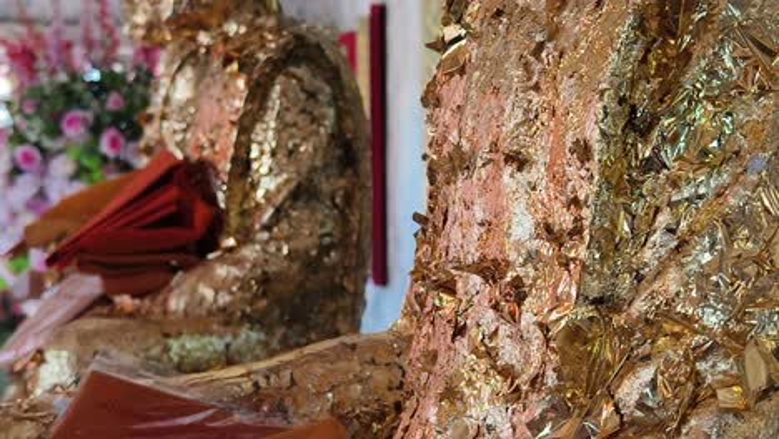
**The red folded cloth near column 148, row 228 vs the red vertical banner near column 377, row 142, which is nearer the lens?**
The red folded cloth

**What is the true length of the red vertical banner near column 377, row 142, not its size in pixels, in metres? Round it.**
0.7 metres

